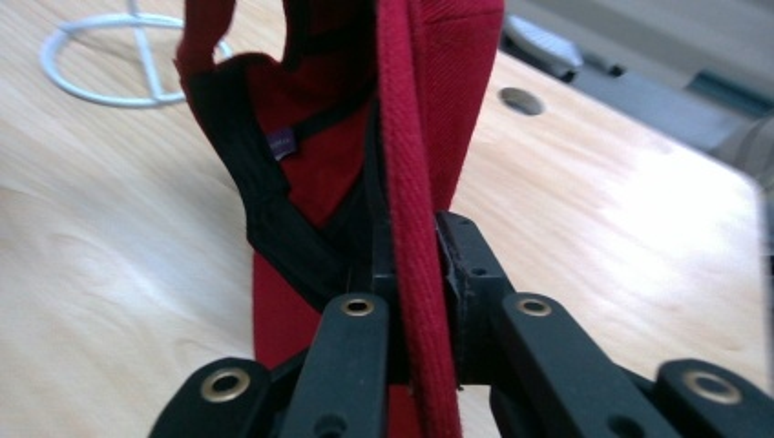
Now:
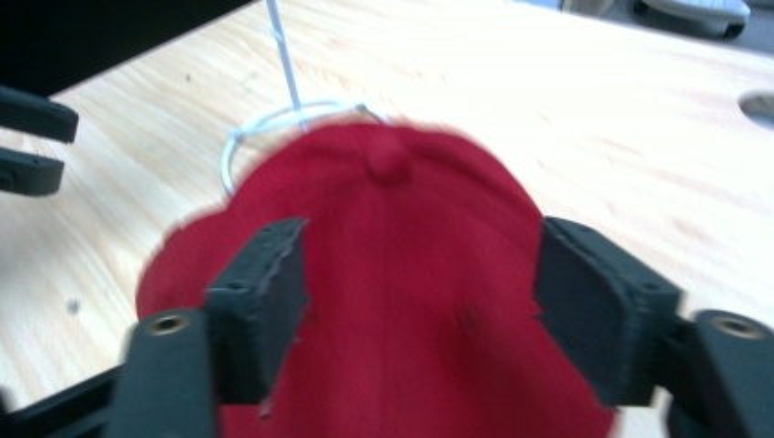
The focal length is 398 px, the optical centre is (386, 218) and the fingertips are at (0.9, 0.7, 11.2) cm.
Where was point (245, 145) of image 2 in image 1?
[79, 41]
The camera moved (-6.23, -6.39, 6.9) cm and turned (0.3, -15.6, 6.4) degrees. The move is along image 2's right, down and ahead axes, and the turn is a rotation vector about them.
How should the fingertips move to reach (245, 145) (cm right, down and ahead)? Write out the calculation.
In image 1: (79, 41)
Lens distortion: small
Without the rotation = (79, 41) rotated by (-0.3, 15.6, -6.4) degrees = (211, 94)
Disparity in y = 94 - 145 = -51 px
Pixels from centre = 94 - 218 = -124 px
Depth = (focal length * move down - pixels from centre * move ahead) / disparity = (398 * (-6.39) - (-124) * 6.9) / (-51) = (-2543.22 - (-855.6)) / (-51) = -1687.62 / (-51) = 33.1 cm
Right of the camera = (x - centre x) * depth / focal length = (245 - 386) * 33.1 / 398 = -11.7 cm
Down from the camera = (y - centre y) * depth / focal length = (145 - 218) * 33.1 / 398 = -6.1 cm
Offset = (right, down, depth) - fingertips = (-11.7, -6.1, 33.1) - (0.9, 0.7, 11.2) = (-12.6, -6.8, 21.9) cm
Would the fingertips close on that exact spot? no
